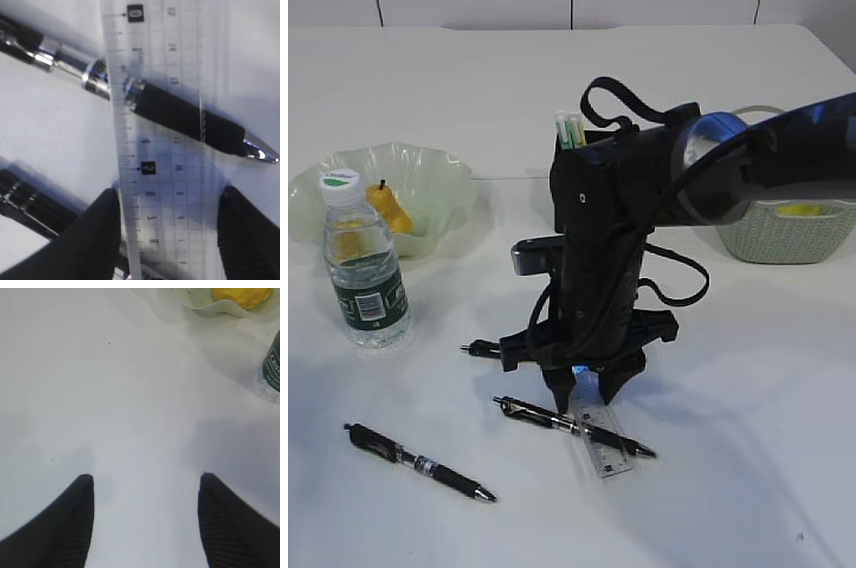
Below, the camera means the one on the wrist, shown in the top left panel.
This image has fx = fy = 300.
teleop check: sideways distance from claw to the black pen @ (x=181, y=115)? Answer: Right: 0.5 cm.
distance from camera to the black pen @ (x=181, y=115)? Answer: 9.9 cm.
